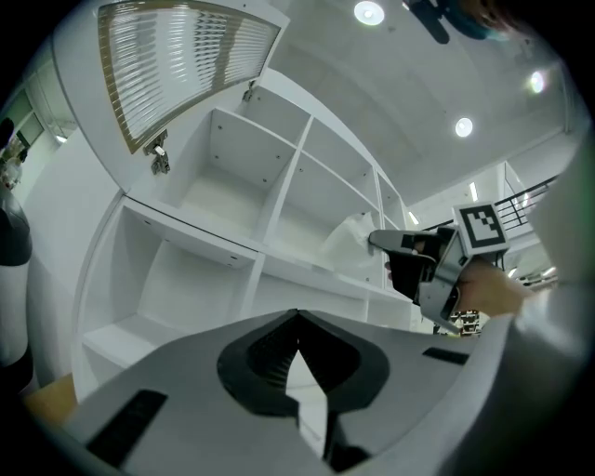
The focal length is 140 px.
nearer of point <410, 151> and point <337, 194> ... point <337, 194>
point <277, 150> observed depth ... 39.2 cm
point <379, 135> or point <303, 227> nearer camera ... point <303, 227>
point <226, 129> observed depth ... 34.2 cm
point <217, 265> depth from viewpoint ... 40.8 cm
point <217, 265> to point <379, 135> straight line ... 495.4 cm
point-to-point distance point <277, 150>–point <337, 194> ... 26.7 cm
